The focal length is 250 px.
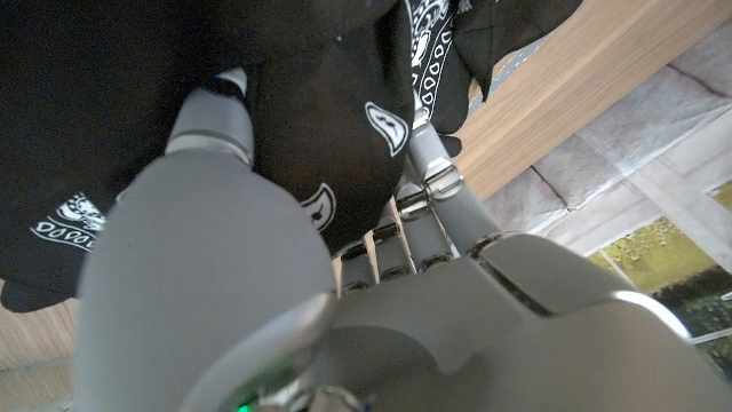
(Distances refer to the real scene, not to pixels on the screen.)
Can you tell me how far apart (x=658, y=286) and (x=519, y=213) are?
186 mm

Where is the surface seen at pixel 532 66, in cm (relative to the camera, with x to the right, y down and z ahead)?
(13.5, -10.5, 20.0)

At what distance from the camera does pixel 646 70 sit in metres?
0.257

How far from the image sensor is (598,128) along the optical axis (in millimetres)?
317

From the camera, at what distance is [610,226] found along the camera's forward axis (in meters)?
0.374

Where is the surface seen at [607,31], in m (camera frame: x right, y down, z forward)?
(0.191, -0.128, 0.196)

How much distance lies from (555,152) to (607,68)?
0.110m

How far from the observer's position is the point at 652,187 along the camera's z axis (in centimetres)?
34.4

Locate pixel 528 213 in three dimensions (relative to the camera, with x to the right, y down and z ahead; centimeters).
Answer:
(30.3, 0.1, 45.8)

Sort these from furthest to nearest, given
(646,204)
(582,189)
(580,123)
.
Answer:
(582,189), (646,204), (580,123)

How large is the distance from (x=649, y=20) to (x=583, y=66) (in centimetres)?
4.8

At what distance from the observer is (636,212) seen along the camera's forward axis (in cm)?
35.4

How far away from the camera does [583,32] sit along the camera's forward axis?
0.189 meters

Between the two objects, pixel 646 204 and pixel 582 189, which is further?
pixel 582 189

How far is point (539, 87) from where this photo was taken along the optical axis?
0.718 ft

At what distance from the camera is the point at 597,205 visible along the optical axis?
15.21 inches

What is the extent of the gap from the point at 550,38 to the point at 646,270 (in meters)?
0.350

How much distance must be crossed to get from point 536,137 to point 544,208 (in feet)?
0.701

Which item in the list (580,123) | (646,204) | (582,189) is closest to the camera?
(580,123)

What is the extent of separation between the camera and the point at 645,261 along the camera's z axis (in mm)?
345

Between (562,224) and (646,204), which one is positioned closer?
(646,204)

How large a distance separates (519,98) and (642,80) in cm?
16.9
